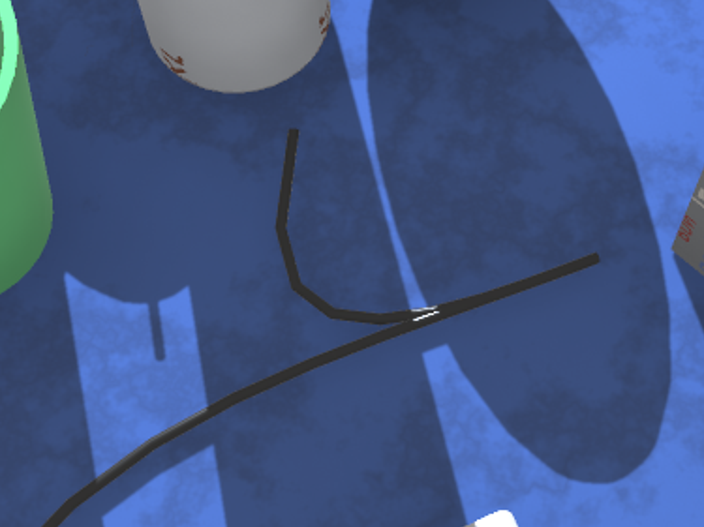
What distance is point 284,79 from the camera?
42.5cm

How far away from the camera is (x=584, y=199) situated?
412 millimetres

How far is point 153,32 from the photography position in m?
0.41

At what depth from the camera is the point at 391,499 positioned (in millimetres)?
382

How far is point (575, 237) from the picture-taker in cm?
40.8

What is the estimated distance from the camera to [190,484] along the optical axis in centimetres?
38.6
